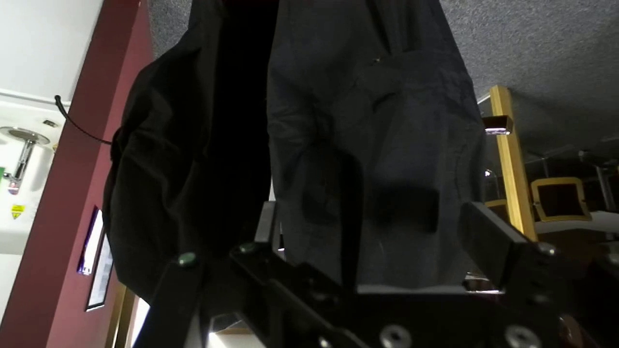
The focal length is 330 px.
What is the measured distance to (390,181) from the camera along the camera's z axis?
0.17 meters

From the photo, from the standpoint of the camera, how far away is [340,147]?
20.2 centimetres

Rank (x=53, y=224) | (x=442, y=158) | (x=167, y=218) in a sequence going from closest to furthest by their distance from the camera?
(x=442, y=158) < (x=167, y=218) < (x=53, y=224)

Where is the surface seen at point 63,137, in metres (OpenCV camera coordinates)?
(-1.105, -0.167, 1.514)

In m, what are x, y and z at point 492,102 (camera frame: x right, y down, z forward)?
(1.535, -0.579, 2.703)

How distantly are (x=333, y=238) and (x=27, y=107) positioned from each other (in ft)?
6.27

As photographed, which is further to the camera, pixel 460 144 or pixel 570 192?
pixel 570 192

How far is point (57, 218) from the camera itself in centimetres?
141.2

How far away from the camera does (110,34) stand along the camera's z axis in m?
1.74

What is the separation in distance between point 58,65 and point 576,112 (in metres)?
3.94

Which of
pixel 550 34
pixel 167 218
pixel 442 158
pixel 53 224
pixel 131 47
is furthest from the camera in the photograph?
pixel 550 34

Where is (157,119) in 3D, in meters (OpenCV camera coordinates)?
(-0.160, -0.059, 0.360)

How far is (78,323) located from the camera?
1659 mm

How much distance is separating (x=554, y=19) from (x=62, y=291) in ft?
9.83

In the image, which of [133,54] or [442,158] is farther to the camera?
[133,54]

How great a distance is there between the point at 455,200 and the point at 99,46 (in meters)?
2.01

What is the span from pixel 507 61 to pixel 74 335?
316.4 centimetres

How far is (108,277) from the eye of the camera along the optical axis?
2095mm

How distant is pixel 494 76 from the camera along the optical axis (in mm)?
2578

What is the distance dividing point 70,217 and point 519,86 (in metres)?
3.17

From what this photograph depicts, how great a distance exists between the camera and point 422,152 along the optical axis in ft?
0.55

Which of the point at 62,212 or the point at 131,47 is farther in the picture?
the point at 131,47

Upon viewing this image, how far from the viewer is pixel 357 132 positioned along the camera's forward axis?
195 mm
